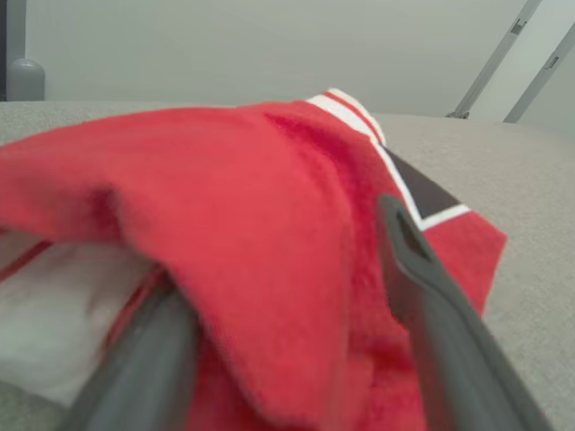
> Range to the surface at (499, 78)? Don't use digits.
One thousand seventy millimetres.
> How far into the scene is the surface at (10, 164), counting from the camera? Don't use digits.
Eighty-five millimetres.
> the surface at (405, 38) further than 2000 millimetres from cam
No.
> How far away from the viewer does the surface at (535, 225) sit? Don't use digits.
Three hundred twenty-one millimetres.
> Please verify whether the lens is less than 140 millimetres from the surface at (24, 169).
Yes.
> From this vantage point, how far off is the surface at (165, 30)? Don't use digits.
Five hundred forty-one millimetres.
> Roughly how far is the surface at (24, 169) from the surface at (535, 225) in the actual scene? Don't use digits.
Three hundred fifty-six millimetres.
